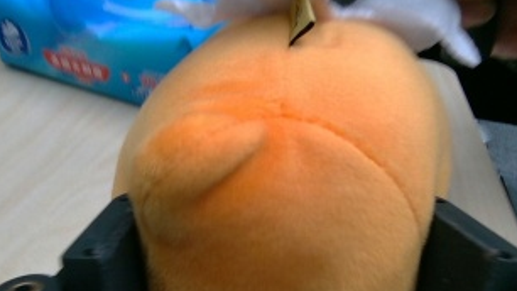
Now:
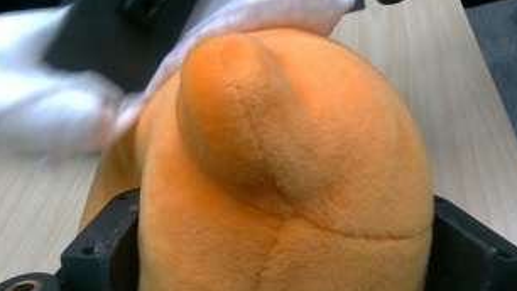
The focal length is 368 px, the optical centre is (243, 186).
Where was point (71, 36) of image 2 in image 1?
out of view
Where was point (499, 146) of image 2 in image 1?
[496, 204]
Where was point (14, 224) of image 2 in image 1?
[2, 135]
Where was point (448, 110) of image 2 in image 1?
[456, 166]
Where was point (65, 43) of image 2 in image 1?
out of view
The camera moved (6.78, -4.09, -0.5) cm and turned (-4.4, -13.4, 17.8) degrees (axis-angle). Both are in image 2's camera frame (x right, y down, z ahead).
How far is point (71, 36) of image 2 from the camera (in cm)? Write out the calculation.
Same point in image 1: out of view, so can't triangulate
Depth ~ 7.6 cm
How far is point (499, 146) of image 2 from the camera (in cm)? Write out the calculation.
Same point in image 1: (496, 204)
Lens distortion: small
Corrected for the turn = (496, 204) rotated by (4.4, 13.4, -17.8) degrees = (638, 65)
Shift in x = 638 - 499 = 139 px
Pixels from centre = 638 - 243 = 395 px
Depth = (focal length * move right - pixels from centre * move ahead) / shift = (368 * 6.78 - 395 * (-0.5)) / 139 = (2495.04 - (-197.5)) / 139 = 2692.54 / 139 = 19.4 cm
